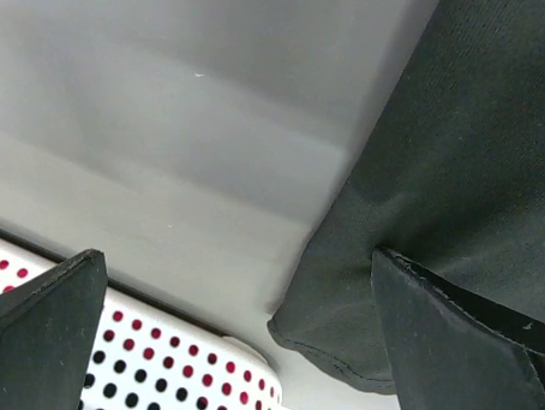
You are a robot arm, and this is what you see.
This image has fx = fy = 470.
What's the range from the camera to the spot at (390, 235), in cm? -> 13.7 centimeters from the camera.
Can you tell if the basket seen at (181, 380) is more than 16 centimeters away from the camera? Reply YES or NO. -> YES
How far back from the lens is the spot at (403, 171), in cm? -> It's 11.5 centimeters away.
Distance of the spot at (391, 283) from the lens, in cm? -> Maybe 13.3 centimeters.
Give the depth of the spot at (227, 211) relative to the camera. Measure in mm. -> About 159 millimeters.
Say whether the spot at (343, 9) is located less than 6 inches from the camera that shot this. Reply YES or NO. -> YES
